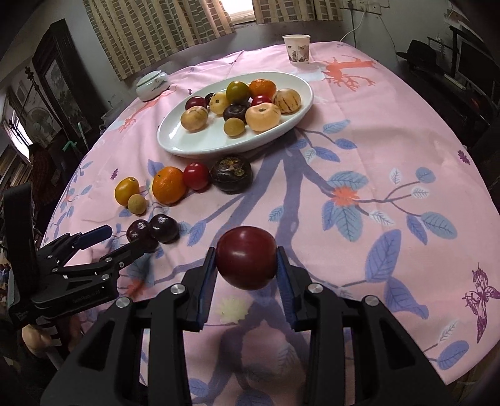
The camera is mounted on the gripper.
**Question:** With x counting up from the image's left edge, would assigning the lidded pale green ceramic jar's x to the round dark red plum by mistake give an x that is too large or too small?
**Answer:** too small

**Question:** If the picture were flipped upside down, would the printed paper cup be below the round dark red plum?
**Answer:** yes

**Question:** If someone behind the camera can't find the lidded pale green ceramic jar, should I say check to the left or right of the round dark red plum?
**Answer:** left

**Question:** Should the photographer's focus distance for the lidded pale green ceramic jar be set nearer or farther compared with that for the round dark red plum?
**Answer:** farther

